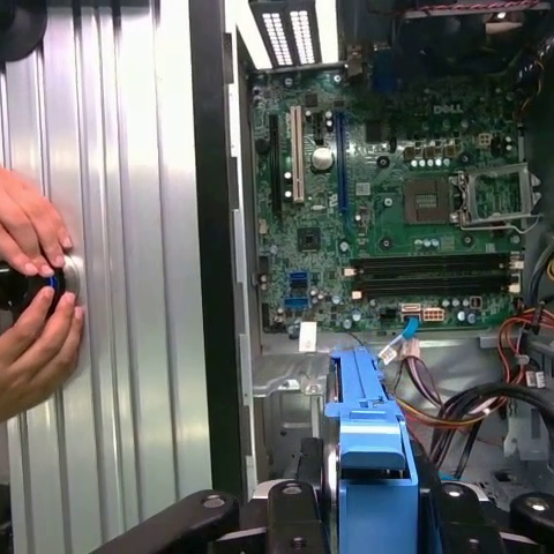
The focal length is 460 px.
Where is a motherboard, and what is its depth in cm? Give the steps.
Pixel: (396, 201)
Edge pixels: (258, 203), (537, 196)
Size in the image = √((537 − 258)² + (203 − 196)²) = 279 px
Physical size ≈ 24.7 cm
Depth = focal length × physical size ÷ size in the image = 460 × 24.7 ÷ 279 = 40.7 cm
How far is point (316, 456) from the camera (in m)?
0.131
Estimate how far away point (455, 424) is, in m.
0.368
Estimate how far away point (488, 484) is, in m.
0.427
